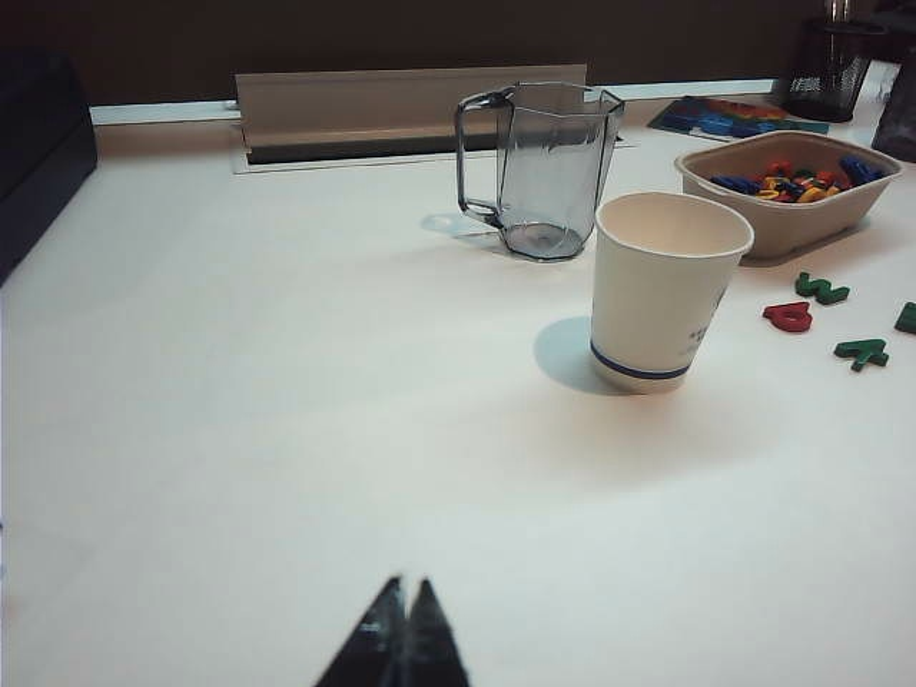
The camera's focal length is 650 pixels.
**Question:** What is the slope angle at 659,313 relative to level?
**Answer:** About 83 degrees.

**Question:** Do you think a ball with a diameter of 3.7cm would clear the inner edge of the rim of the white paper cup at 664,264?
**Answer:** Yes.

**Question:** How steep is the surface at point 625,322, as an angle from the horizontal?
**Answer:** About 83 degrees.

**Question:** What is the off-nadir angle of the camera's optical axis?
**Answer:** About 55 degrees.

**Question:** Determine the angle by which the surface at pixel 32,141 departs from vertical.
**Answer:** About 1 degree.

